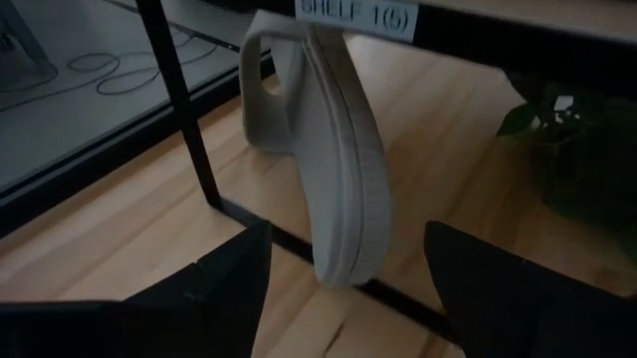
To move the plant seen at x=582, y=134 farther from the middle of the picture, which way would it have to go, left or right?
Right
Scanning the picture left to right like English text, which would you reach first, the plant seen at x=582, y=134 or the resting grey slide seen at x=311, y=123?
The resting grey slide
